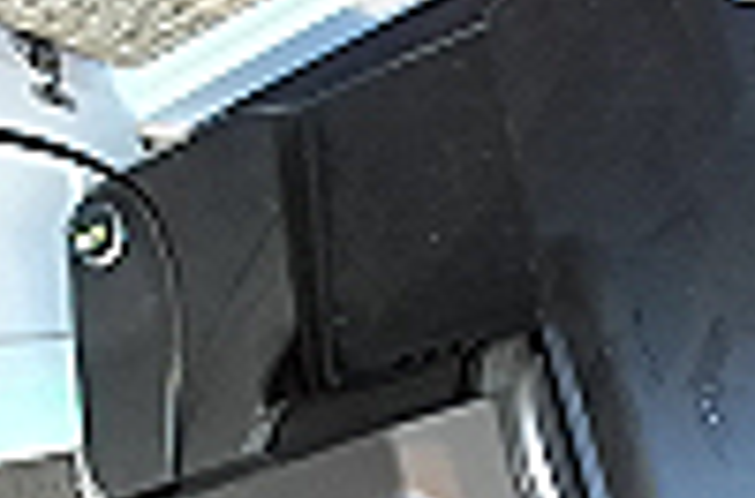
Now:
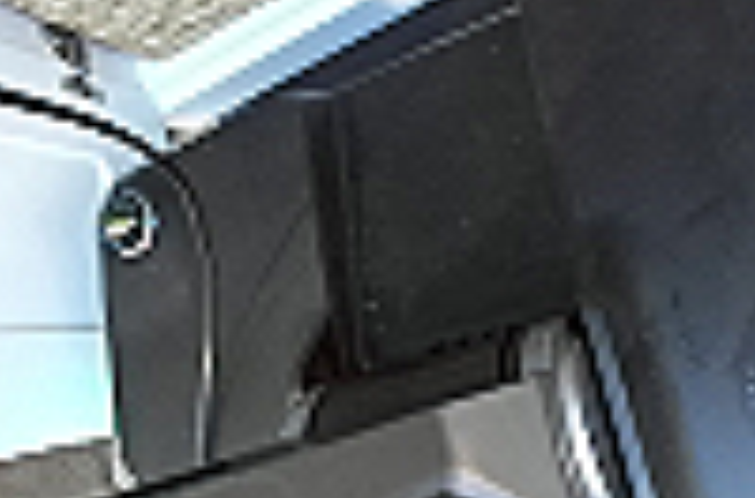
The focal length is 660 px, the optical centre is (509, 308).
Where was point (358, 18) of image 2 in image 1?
[338, 26]
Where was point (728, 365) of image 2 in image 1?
[686, 382]
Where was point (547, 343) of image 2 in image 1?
[508, 359]
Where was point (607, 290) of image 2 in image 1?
[569, 307]
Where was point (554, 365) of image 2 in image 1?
[514, 380]
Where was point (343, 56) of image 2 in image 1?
[323, 64]
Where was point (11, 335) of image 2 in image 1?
out of view
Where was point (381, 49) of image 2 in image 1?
[357, 59]
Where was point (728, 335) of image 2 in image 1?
[687, 352]
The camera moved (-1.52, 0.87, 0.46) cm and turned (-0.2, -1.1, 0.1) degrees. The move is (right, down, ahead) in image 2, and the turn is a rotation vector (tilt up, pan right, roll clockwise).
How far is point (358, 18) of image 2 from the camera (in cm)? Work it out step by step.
Same point in image 1: (338, 26)
Lens distortion: small
With the camera's turn undone = (338, 26) rotated by (0.2, 1.1, -0.1) degrees = (351, 25)
Parallax in x = 351 - 358 = -7 px, too small to triangulate
Depth by eye ~ 74.8 cm
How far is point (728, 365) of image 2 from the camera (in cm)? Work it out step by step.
Same point in image 1: (686, 382)
Lens distortion: small
With the camera's turn undone = (686, 382) rotated by (0.2, 1.1, -0.1) degrees = (700, 380)
Parallax in x = 700 - 728 = -28 px
Pixels from centre = 700 - 509 = 191 px
Depth = (focal length * move right - pixels from centre * move ahead) / parallax = (660 * (-1.52) - 191 * 0.46) / (-28) = (-1003.2 - 87.86) / (-28) = -1091.06 / (-28) = 39.0 cm
